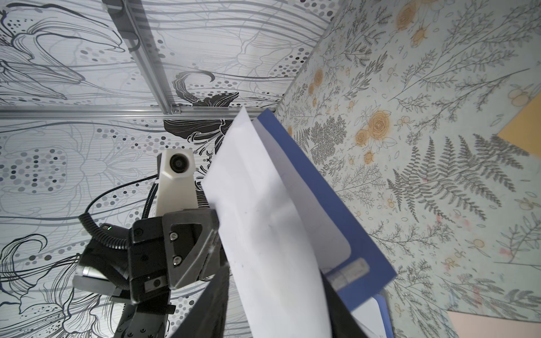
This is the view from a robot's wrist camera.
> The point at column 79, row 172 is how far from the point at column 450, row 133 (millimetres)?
~946 mm
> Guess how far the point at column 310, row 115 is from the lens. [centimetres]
~52.7 cm
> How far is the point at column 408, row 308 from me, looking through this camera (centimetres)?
~29.3 cm
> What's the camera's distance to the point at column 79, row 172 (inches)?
~25.0 in
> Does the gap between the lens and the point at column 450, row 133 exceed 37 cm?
No
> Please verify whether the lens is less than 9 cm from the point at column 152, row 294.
No
